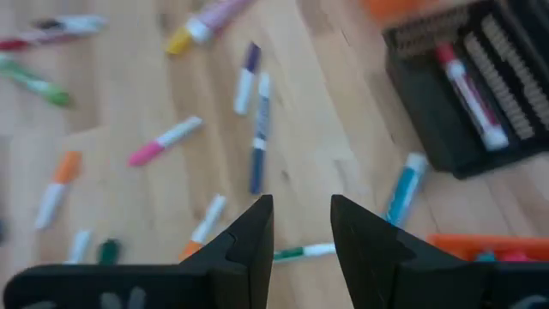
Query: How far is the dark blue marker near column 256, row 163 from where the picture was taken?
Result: 28.7 cm.
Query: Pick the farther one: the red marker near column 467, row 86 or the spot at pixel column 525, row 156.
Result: The red marker near column 467, row 86.
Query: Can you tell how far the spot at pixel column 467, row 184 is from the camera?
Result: 27.0 cm.
